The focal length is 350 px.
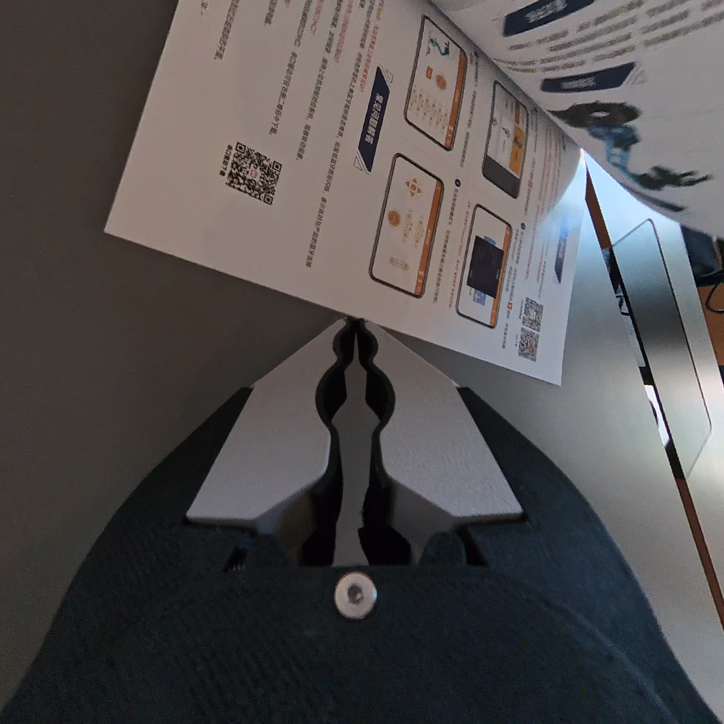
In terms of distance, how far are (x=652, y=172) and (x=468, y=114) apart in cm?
11.1

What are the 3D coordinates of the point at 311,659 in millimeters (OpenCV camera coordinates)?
(-6, 37, 45)

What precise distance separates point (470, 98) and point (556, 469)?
0.24 metres

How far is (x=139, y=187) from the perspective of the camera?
0.429ft

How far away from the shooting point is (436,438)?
0.266 ft

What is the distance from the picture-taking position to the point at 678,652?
333mm

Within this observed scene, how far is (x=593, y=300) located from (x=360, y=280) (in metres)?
0.23

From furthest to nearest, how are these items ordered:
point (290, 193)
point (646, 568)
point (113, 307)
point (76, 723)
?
point (646, 568) > point (290, 193) > point (113, 307) > point (76, 723)

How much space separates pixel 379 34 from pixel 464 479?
23.4cm

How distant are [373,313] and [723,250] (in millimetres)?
1182

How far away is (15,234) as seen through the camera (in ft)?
0.37

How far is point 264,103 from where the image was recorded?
0.15 m

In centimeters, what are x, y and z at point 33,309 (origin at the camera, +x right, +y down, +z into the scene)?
(-10.8, -1.8, 11.5)

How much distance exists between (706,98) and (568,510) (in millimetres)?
191

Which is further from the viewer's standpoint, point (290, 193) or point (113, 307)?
point (290, 193)

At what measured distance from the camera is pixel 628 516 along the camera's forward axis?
0.988ft

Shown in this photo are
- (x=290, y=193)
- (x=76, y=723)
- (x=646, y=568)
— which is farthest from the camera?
(x=646, y=568)

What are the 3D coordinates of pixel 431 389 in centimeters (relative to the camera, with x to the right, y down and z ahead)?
(1.9, 0.7, 9.5)

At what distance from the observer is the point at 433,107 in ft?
0.67

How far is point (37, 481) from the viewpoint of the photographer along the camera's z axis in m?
0.12

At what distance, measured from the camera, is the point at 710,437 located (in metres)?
0.40

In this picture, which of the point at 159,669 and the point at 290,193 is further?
the point at 290,193
